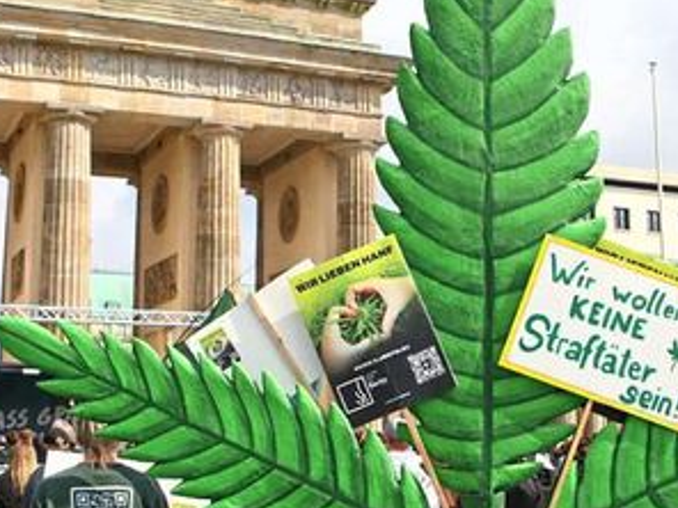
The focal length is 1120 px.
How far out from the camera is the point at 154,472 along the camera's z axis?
2.87 m

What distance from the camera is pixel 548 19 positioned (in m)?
3.11

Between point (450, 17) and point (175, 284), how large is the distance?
29846 mm

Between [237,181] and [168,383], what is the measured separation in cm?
2863

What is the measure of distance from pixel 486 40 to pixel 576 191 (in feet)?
1.59

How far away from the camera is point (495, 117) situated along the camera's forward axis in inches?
121

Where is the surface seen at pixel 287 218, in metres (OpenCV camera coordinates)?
(-1.65, -1.14, 36.06)

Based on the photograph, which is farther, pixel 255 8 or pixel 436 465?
pixel 255 8

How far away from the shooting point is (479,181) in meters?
3.06

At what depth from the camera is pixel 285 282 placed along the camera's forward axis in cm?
345

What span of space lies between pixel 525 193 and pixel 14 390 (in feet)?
88.1

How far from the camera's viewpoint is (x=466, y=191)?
10.0ft

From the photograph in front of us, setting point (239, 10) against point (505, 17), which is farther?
point (239, 10)

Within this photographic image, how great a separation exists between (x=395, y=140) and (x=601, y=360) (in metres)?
0.82

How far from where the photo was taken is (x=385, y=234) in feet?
10.3

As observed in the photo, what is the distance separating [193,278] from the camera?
102 feet

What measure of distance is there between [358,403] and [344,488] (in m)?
0.23

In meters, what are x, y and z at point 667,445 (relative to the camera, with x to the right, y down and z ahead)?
(0.89, 0.52, 3.01)

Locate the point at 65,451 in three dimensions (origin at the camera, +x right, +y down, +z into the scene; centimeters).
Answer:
(-173, 126, 709)

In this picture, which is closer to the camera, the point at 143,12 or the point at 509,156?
the point at 509,156

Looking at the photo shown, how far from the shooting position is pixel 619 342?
305cm
